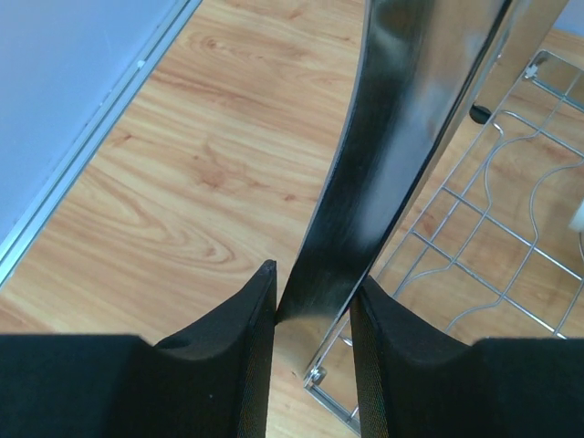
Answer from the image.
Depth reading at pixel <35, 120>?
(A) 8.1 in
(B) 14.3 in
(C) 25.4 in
(B)
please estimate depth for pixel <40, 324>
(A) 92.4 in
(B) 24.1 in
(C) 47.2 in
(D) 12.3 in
(D)
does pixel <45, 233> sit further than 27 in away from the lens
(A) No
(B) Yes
(A)
